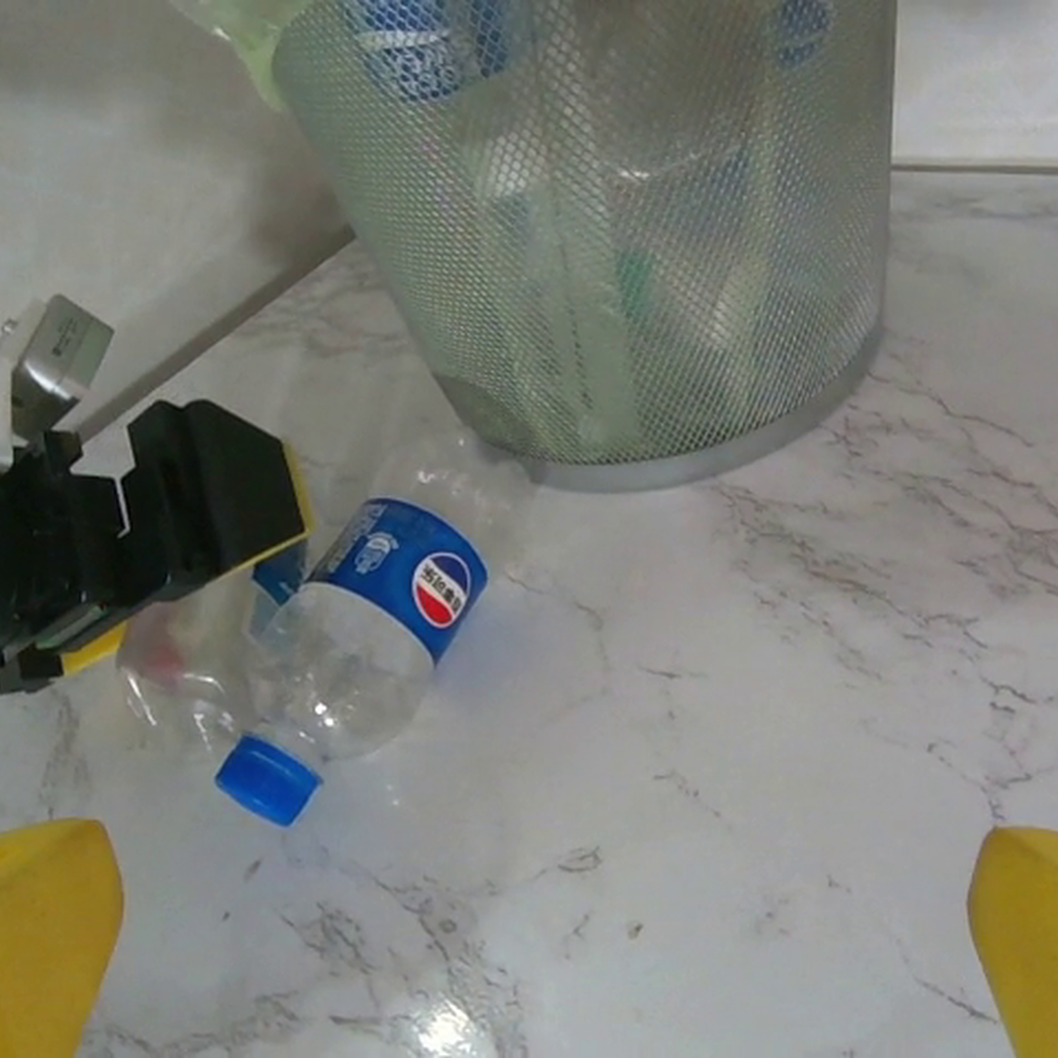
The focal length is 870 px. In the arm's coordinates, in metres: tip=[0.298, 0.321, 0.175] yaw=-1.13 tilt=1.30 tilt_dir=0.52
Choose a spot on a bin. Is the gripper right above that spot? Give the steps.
Bin: at (675, 287)
Spot straight below the gripper: below the image
Gap right in the image ~ 0.030 m
Gap up in the image ~ 0.237 m
Image right, in the arm's axes = (cos(yaw), sin(yaw)) = (cos(-1.13), sin(-1.13)) = (0.427, -0.904)
Image up, in the arm's axes = (-sin(yaw), cos(yaw)) = (0.904, 0.427)
Move = gap right * image right + gap up * image up = 0.030 * (0.427, -0.904) + 0.237 * (0.904, 0.427) = (0.227, 0.074) m
New position = tip + move = (0.298, 0.321) + (0.227, 0.074) = (0.525, 0.395) m
Length of the move = sqrt(0.227**2 + 0.074**2) = 0.239 m
Lined up (within 0.02 m)? 0.239 >= 0.02, so no
